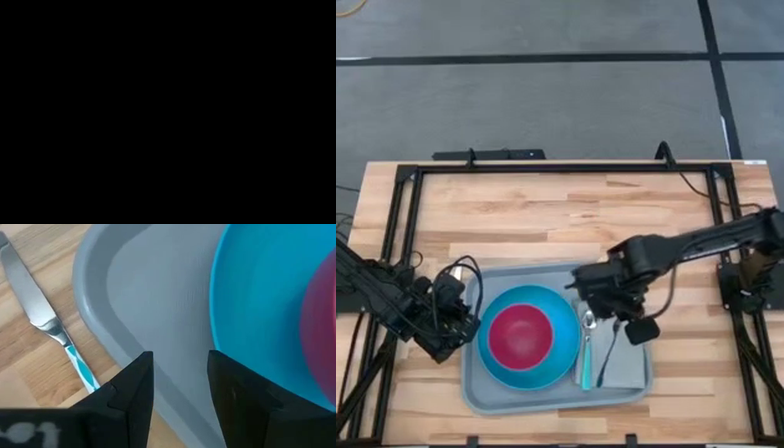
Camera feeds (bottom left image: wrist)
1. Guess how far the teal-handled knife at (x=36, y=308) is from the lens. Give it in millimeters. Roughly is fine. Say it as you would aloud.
one hundred ninety-two millimetres
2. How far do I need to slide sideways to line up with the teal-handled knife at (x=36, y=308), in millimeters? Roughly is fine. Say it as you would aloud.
one hundred six millimetres to the left
